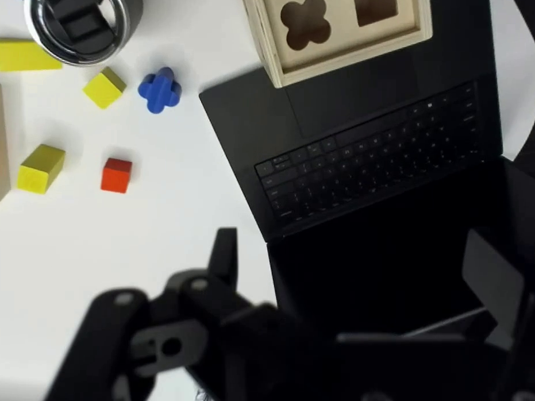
Not the length, the width: how wide is the small red block at x=116, y=175? Reply in plain English.
Answer:
To fit around the small red block at x=116, y=175, the fingers should spread 0.032 m.
If I'm looking through this camera, how far away is the small red block at x=116, y=175? Reply in plain English.
Answer:
The camera is separated from the small red block at x=116, y=175 by 0.496 m.
between the flat black keyboard and the blue four-lobed block at x=160, y=91 which is further from camera
Reply in plain English.
Answer:
Of the flat black keyboard and the blue four-lobed block at x=160, y=91, the one with the larger depth is the flat black keyboard.
